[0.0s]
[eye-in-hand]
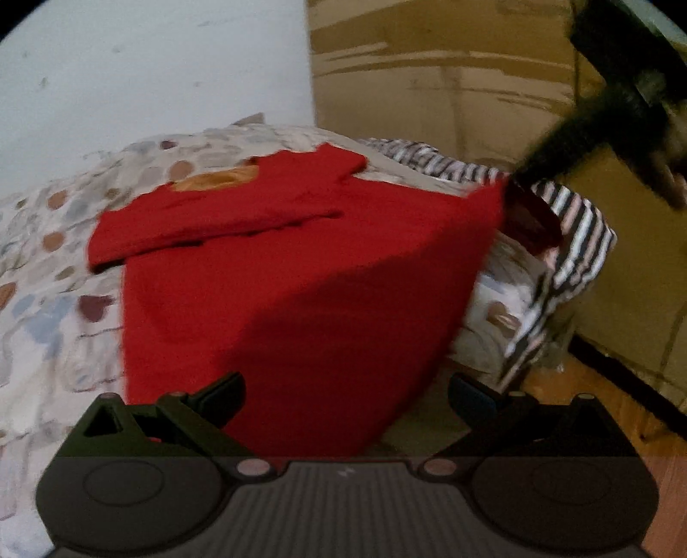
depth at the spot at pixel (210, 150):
62.5 centimeters
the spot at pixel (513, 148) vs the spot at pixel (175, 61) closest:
The spot at pixel (513, 148)
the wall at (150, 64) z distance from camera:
95.3 centimeters
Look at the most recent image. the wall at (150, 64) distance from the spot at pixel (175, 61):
12.6 centimeters
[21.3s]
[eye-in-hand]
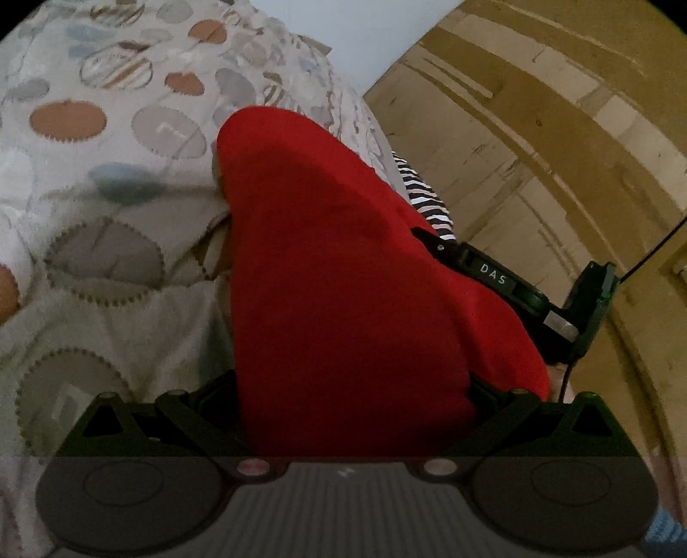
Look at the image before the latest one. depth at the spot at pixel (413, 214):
33.0 centimeters
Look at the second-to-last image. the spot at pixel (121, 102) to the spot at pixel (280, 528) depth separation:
93.2 centimeters
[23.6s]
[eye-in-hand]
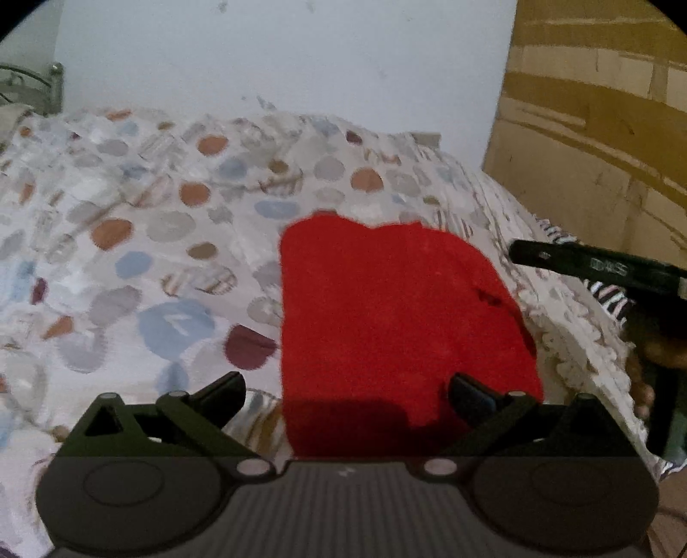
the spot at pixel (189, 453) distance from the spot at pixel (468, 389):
10.4 centimeters
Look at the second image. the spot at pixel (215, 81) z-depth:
27.8 centimeters
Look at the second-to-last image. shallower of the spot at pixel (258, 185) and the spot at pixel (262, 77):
The spot at pixel (258, 185)
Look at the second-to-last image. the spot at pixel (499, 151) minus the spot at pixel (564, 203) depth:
15.1 centimeters
